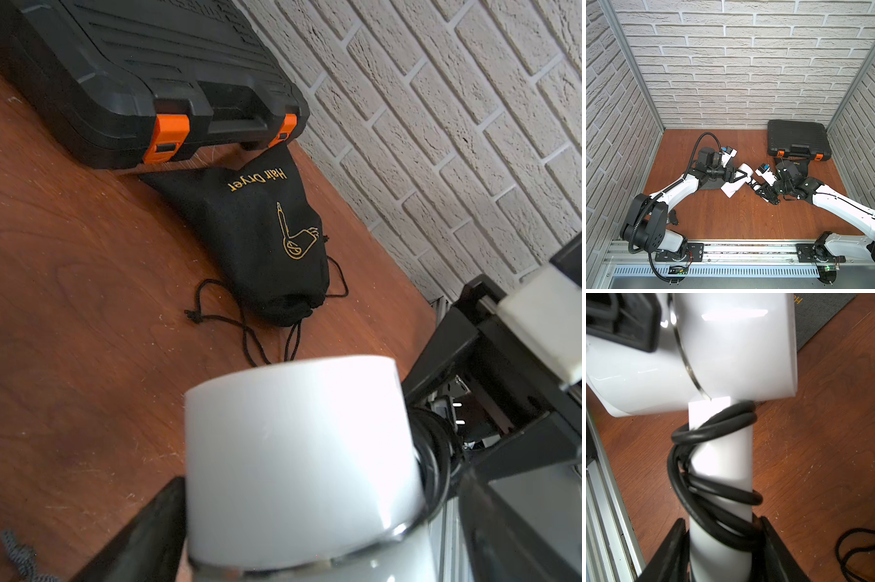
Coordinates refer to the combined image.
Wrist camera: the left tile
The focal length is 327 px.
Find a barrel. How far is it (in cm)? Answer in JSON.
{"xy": [293, 454], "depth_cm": 6.9}
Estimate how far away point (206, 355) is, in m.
0.291
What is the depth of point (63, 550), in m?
0.179
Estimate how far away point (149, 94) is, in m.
0.283
